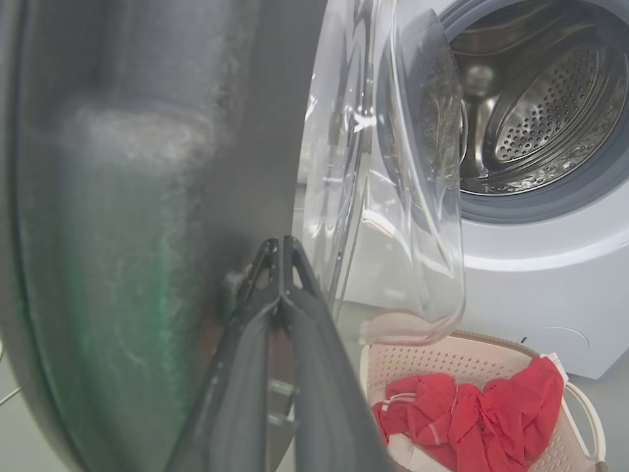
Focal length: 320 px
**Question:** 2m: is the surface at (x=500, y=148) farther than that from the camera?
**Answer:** Nope.

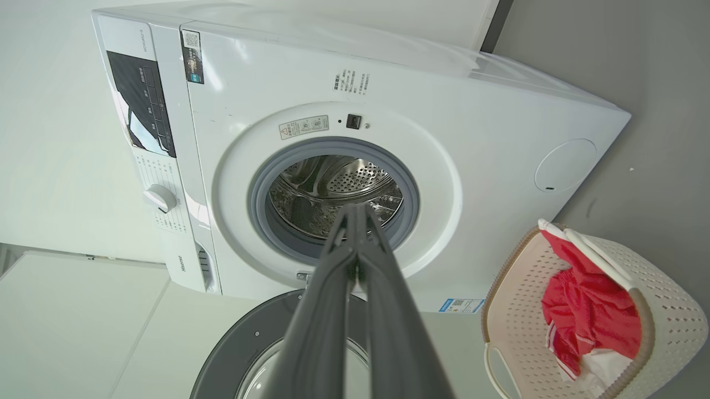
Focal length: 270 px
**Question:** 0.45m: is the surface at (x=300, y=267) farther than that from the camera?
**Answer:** Yep.

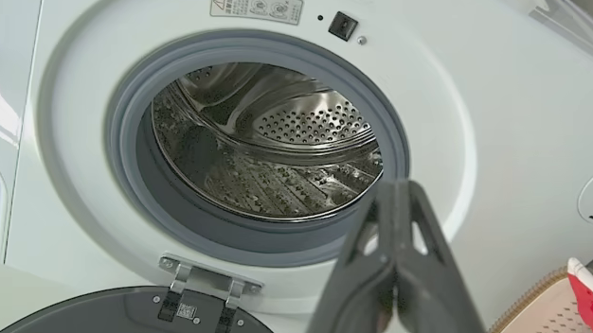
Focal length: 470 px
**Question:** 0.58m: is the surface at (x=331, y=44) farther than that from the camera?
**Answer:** Nope.

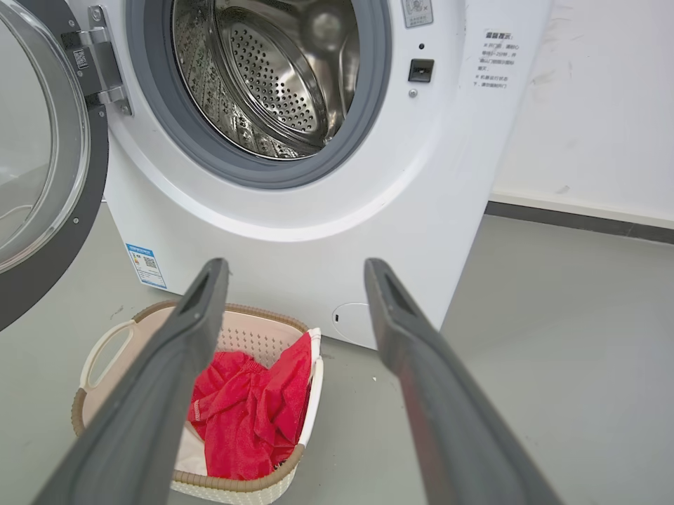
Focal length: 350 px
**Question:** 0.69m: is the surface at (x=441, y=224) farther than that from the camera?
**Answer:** Nope.

